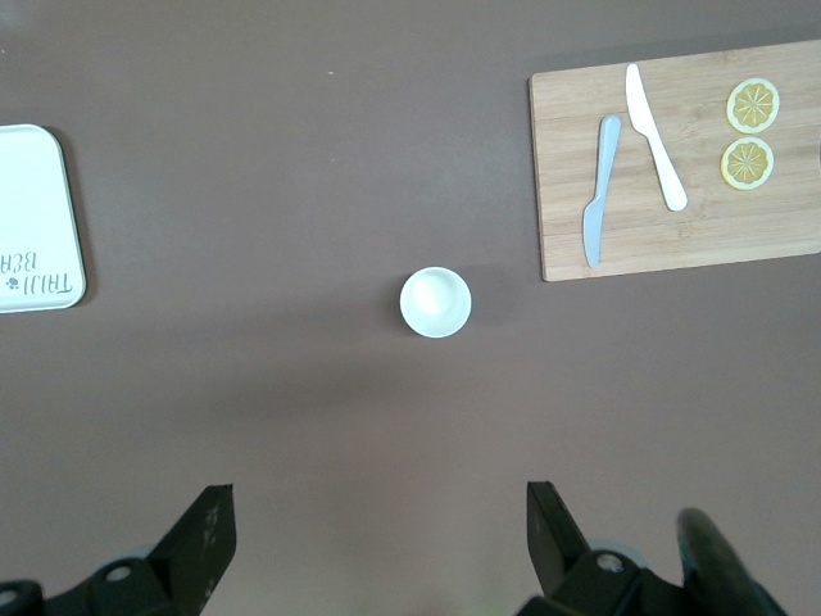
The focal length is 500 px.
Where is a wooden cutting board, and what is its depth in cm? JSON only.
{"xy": [727, 225], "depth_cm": 58.6}
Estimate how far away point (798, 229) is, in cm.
58.6
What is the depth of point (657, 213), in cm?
58.4
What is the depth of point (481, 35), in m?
0.568
